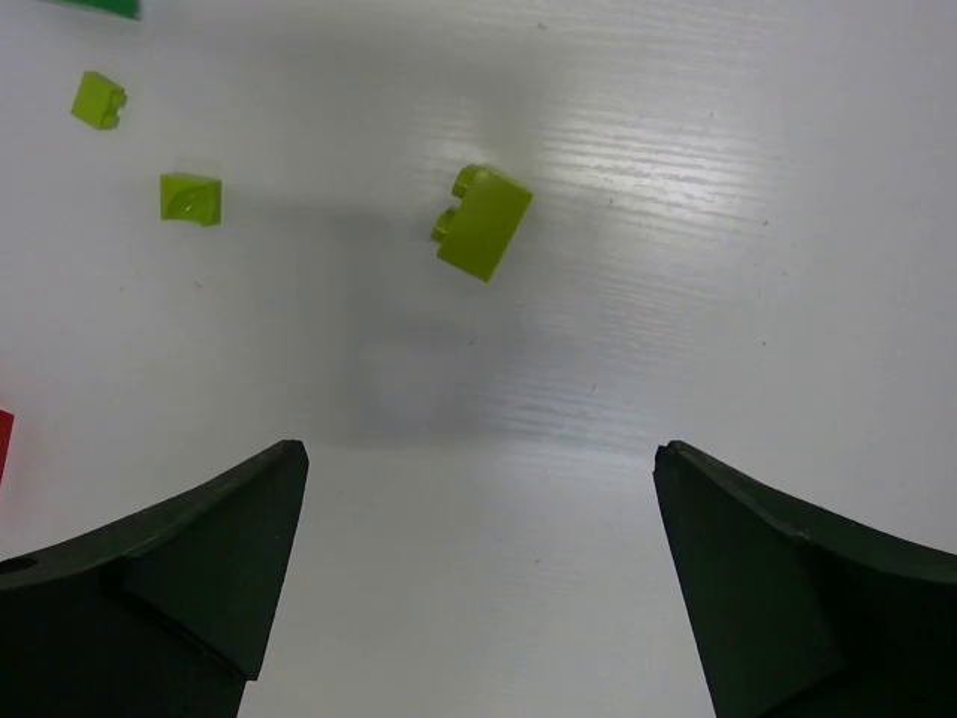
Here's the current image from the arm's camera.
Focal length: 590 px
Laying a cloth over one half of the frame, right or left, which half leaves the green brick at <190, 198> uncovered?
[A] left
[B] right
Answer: B
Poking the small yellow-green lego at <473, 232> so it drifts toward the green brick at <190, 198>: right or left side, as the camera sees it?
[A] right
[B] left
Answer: A
